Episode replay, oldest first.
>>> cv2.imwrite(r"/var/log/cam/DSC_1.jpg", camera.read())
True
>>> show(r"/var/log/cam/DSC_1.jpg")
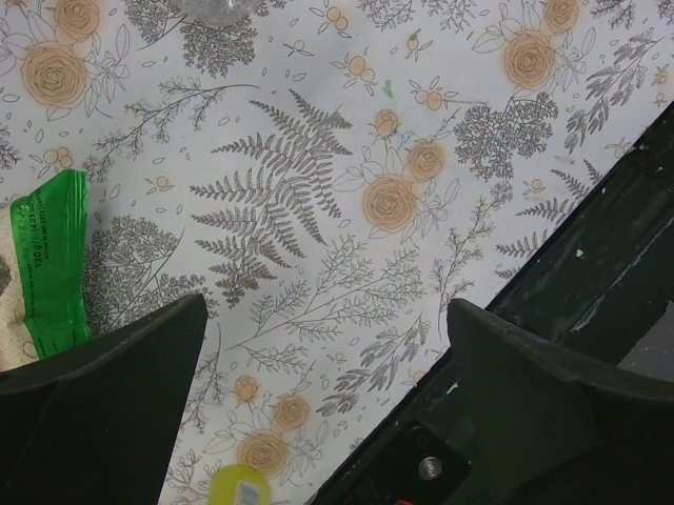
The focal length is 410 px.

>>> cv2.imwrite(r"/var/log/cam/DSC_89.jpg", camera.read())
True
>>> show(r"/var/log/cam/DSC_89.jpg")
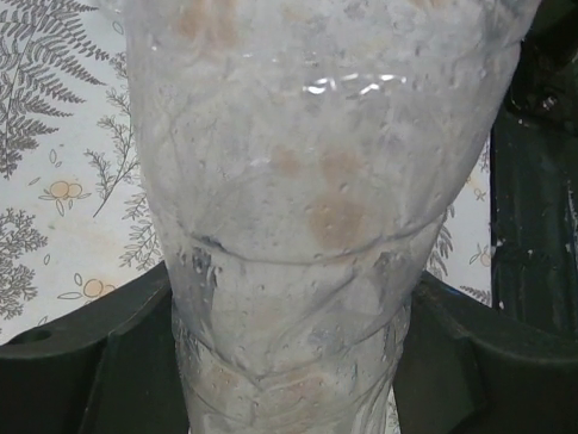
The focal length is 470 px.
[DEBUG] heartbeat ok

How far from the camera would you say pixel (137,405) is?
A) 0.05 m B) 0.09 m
B
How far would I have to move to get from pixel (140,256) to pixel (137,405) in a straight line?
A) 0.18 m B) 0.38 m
A
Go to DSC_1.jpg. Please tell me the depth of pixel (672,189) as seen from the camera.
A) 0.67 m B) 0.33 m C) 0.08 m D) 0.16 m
B
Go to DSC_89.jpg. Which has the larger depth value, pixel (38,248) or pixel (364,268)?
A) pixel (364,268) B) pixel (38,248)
B
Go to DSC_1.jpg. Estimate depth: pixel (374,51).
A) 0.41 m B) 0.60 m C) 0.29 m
C
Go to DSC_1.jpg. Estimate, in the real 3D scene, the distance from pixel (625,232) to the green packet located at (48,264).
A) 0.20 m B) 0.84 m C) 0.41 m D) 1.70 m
C
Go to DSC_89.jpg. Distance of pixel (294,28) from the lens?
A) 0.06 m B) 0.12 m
A
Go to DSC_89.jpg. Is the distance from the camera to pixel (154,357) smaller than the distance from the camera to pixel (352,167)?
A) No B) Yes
A
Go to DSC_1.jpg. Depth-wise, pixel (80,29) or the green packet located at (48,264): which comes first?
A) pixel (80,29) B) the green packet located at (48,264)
B
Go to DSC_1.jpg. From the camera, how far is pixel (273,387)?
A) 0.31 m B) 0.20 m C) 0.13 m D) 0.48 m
A
